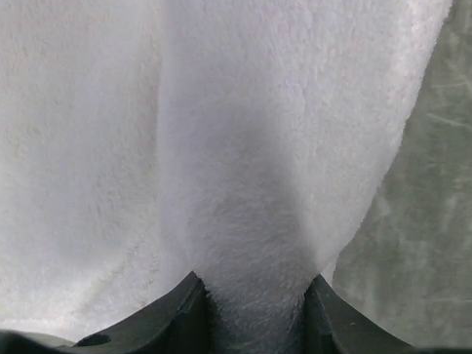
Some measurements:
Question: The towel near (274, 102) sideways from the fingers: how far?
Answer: It comes to 0.2 inches right.

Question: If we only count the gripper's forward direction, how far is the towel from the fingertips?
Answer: Around 0.3 inches forward.

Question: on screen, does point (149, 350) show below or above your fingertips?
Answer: Point (149, 350) appears below the fingertips in the 2D image.

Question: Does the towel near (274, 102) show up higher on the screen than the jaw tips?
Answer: Yes.

